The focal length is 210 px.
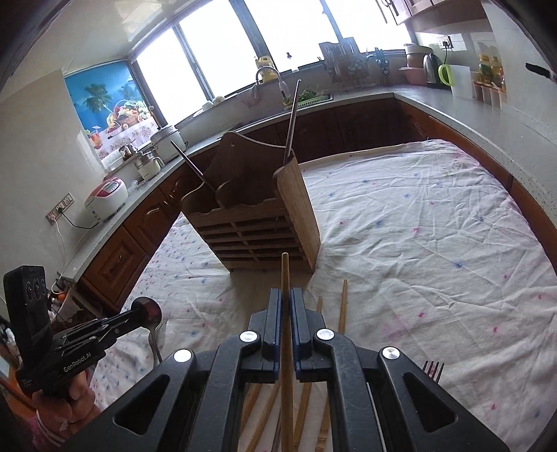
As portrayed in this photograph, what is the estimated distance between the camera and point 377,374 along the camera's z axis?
0.06 metres

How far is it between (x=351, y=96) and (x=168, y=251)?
1.16 metres

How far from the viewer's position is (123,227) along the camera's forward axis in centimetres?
90.4

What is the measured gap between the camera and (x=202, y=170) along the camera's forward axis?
1.43 metres

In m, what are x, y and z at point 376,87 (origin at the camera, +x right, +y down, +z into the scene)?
(0.617, -1.001, 1.054)

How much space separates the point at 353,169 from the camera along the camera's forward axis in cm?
43.0

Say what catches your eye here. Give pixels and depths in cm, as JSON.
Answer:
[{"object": "wooden chopstick", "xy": [284, 275], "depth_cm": 14.2}]

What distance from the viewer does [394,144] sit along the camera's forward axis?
1033 mm

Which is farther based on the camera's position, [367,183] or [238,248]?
[367,183]

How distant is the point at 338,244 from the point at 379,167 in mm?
231

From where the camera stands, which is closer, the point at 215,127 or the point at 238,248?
the point at 238,248

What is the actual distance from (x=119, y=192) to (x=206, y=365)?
142.5 cm

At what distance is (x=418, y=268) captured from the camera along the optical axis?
212 millimetres

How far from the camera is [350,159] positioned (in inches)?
17.96

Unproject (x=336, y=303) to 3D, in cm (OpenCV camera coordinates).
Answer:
(5.9, 7.2, 22.6)

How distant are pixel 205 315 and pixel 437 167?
0.49 m

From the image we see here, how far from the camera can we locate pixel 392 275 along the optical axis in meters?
0.22

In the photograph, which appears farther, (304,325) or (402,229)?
(402,229)
